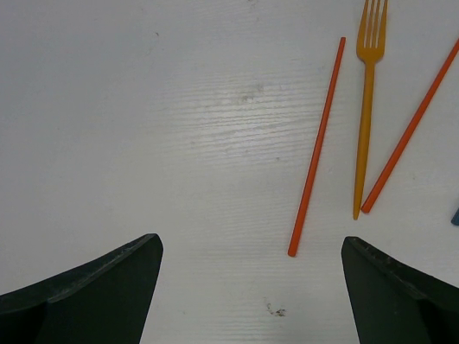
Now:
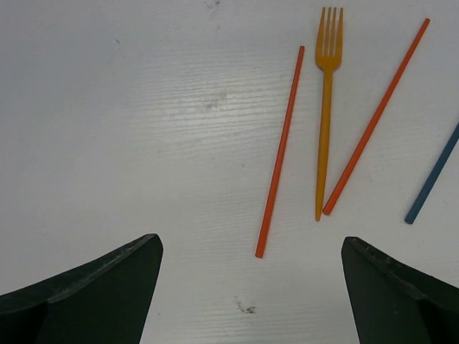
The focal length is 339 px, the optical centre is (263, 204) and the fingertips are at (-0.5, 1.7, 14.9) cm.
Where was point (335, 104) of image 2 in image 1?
[377, 97]
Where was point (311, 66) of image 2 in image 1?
[352, 58]
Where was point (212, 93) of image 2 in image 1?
[248, 85]
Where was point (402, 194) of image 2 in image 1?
[448, 194]
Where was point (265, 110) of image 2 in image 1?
[303, 102]
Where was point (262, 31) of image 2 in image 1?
[302, 23]
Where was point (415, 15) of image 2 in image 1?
out of view
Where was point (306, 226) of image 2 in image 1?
[343, 224]
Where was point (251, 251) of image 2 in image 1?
[283, 249]
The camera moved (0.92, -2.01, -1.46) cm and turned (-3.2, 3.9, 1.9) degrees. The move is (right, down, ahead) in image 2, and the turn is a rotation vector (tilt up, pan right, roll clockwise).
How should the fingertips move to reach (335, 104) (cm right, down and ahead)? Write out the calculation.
In image 1: (377, 97)
Lens distortion: small
With the camera's turn undone = (377, 97) rotated by (3.2, -3.9, -1.9) degrees = (350, 75)
Parallax in y = 75 - 104 = -29 px
Pixels from centre = 75 - 204 = -129 px
Depth = (focal length * move down - pixels from centre * move ahead) / parallax = (339 * (-2.01) - (-129) * (-1.46)) / (-29) = (-681.39 - 188.34) / (-29) = -869.73 / (-29) = 30.0 cm
Right of the camera = (x - centre x) * depth / focal length = (335 - 263) * 30.0 / 339 = 6.4 cm
Down from the camera = (y - centre y) * depth / focal length = (104 - 204) * 30.0 / 339 = -8.8 cm
Offset = (right, down, depth) - fingertips = (6.4, -8.8, 30.0) - (-0.5, 1.7, 14.9) = (6.9, -10.5, 15.1) cm
Would the fingertips close on that exact spot? no
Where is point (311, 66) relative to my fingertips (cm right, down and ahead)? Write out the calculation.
In image 1: (352, 58)
Lens distortion: small
With the camera's turn undone = (352, 58) rotated by (3.2, -3.9, -1.9) degrees = (324, 35)
Parallax in y = 35 - 66 = -31 px
Pixels from centre = 35 - 204 = -169 px
Depth = (focal length * move down - pixels from centre * move ahead) / parallax = (339 * (-2.01) - (-169) * (-1.46)) / (-31) = (-681.39 - 246.74) / (-31) = -928.13 / (-31) = 29.9 cm
Right of the camera = (x - centre x) * depth / focal length = (311 - 263) * 29.9 / 339 = 4.2 cm
Down from the camera = (y - centre y) * depth / focal length = (66 - 204) * 29.9 / 339 = -12.2 cm
Offset = (right, down, depth) - fingertips = (4.2, -12.2, 29.9) - (-0.5, 1.7, 14.9) = (4.7, -13.9, 15.0) cm
Would the fingertips close on that exact spot? no
